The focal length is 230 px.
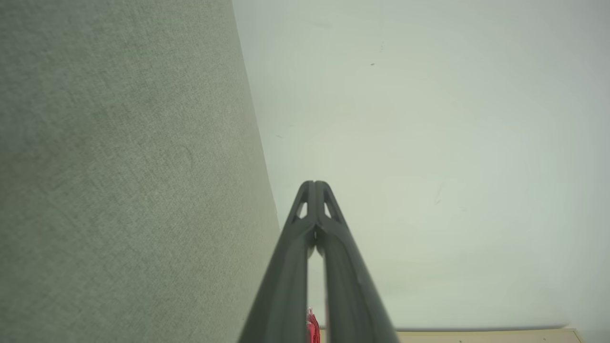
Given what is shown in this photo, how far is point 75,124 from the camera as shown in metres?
0.113

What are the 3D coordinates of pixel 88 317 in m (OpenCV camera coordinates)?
(-0.122, 0.077, 0.121)

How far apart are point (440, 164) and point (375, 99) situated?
232 mm

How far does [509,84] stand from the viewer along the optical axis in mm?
452

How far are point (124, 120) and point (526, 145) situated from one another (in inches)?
28.43

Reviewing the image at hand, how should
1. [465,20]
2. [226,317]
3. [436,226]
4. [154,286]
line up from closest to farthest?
[154,286] < [226,317] < [465,20] < [436,226]

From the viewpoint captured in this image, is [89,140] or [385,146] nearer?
[89,140]

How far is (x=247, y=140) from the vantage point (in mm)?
362

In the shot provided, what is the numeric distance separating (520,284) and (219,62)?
104.1cm

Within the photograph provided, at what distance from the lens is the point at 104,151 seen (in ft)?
0.423

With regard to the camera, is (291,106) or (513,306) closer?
(291,106)

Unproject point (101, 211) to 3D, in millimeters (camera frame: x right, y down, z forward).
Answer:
(-118, 17, 128)

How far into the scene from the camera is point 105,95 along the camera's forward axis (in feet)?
0.420

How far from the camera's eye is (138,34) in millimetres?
150

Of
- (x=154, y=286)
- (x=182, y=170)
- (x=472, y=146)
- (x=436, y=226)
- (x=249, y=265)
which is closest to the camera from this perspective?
(x=154, y=286)

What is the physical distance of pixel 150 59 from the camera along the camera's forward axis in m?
0.160

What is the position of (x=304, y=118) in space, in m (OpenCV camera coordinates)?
(-0.004, -0.147, 0.538)

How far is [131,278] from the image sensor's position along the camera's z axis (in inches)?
5.81

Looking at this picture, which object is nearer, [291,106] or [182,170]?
[182,170]

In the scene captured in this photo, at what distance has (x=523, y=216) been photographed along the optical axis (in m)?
0.599

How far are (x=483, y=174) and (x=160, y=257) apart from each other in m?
0.675

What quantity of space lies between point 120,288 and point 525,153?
29.44 inches

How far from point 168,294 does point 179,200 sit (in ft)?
0.250
